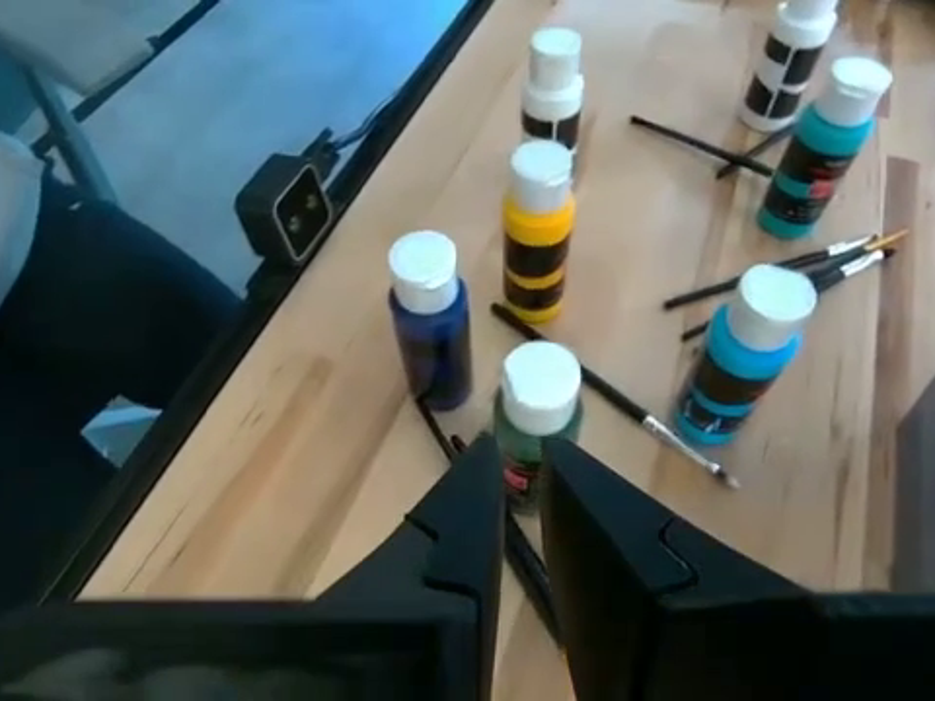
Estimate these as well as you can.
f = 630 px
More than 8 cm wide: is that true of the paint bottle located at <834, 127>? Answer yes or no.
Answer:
no
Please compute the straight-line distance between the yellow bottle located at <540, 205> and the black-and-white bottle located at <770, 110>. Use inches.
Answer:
9.3 in
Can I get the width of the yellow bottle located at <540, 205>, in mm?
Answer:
31 mm
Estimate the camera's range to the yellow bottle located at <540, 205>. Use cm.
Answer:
28.4 cm
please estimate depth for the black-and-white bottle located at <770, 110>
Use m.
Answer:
0.418 m
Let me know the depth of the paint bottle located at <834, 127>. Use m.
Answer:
0.317 m
